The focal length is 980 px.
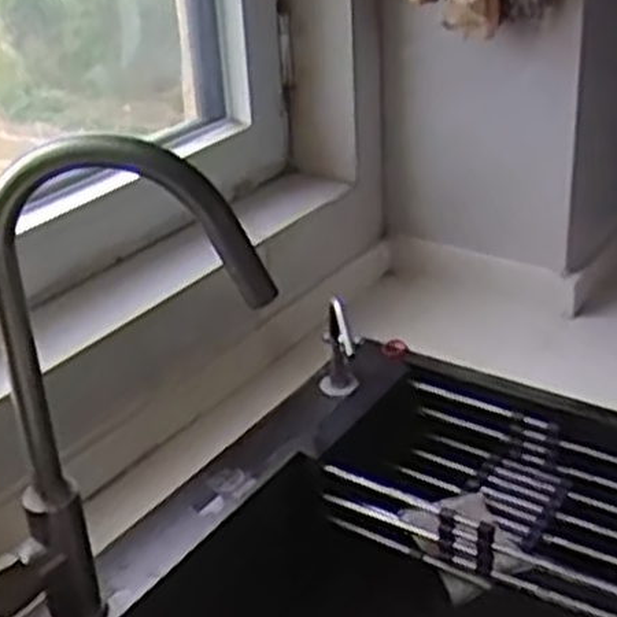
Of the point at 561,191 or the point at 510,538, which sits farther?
the point at 561,191

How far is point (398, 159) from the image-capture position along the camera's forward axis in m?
1.307

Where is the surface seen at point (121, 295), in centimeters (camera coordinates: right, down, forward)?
(-21.5, -1.6, 114.8)

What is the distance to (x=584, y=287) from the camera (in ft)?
4.159

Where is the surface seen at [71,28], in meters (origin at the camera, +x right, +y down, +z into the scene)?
(-0.271, -0.322, 1.125)

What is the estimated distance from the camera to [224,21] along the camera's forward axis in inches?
48.19

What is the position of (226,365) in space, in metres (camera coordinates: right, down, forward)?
(-0.093, 0.065, 1.144)

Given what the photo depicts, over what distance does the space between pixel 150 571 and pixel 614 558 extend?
48.0cm

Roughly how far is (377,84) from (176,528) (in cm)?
62.1

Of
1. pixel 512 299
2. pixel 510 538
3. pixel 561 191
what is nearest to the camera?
pixel 510 538

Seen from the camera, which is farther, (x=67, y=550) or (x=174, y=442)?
(x=174, y=442)

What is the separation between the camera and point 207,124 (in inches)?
49.85

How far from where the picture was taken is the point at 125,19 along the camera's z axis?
112.6 centimetres

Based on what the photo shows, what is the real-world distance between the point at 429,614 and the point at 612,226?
1.899 ft

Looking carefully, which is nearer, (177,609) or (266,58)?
(266,58)

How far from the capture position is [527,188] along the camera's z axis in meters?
1.213

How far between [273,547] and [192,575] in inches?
4.54

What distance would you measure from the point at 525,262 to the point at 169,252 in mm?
468

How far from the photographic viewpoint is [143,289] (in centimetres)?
114.9

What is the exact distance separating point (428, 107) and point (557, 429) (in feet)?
1.386

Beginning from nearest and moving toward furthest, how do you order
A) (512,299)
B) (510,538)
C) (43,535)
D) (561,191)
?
(43,535)
(510,538)
(561,191)
(512,299)

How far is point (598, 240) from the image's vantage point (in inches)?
49.48

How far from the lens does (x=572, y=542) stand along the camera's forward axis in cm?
106.5
